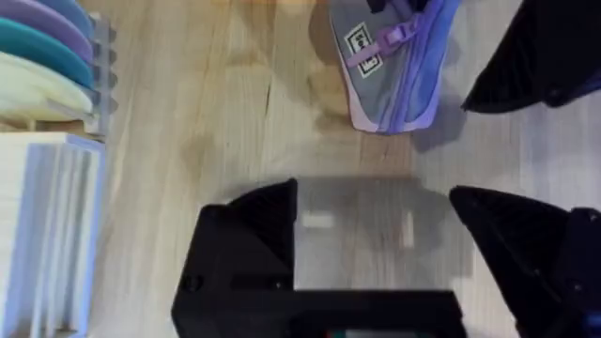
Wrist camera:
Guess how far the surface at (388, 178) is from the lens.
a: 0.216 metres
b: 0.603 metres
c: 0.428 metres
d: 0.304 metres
d
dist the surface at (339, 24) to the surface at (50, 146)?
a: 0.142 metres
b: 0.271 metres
b
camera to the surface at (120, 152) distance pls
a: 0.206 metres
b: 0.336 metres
b
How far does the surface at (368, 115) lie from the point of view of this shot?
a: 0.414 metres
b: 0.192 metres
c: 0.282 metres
c
